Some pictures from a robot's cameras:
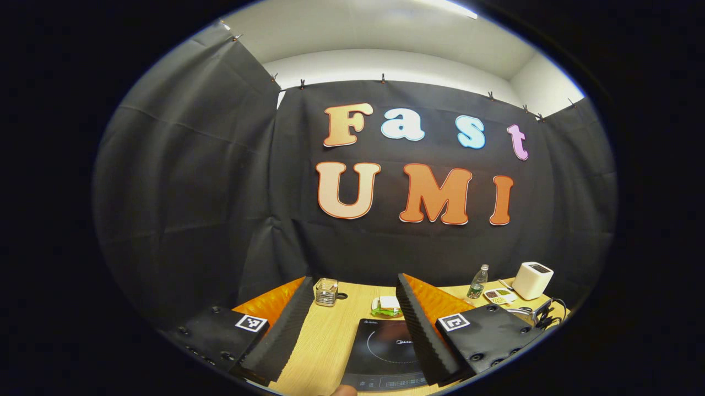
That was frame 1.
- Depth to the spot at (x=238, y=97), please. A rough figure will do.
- 0.50 m
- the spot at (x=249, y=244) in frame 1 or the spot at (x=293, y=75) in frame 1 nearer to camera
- the spot at (x=249, y=244) in frame 1
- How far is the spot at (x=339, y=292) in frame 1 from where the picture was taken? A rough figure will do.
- 0.64 m
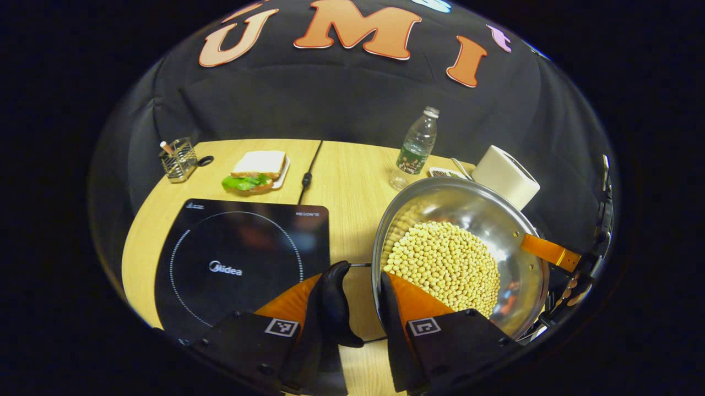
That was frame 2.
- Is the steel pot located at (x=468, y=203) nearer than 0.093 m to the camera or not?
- no
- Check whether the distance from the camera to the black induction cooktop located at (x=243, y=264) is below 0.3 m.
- yes
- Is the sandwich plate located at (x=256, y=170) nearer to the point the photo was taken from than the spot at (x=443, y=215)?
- no
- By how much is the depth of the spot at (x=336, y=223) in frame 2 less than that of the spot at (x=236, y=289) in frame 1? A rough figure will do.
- 0.23 m
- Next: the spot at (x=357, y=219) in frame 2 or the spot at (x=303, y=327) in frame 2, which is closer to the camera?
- the spot at (x=303, y=327) in frame 2
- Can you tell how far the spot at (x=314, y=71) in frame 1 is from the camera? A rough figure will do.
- 0.83 m
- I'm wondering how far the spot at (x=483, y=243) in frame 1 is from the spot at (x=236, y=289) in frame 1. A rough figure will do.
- 1.19 m
